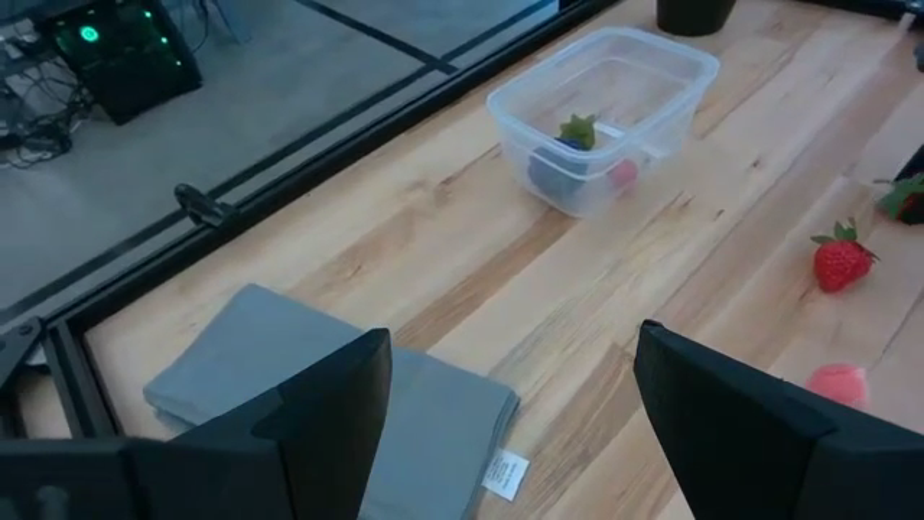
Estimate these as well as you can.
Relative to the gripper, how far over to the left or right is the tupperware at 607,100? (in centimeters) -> 13.1 to the right
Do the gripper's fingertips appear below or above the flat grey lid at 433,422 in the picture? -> above
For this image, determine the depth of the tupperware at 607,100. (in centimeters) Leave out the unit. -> 47.3
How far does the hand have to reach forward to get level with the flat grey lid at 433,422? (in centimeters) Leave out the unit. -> 14.4
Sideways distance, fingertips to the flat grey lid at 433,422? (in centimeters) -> 3.1 to the left
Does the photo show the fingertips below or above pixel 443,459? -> above
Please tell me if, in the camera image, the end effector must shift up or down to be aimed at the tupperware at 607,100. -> up
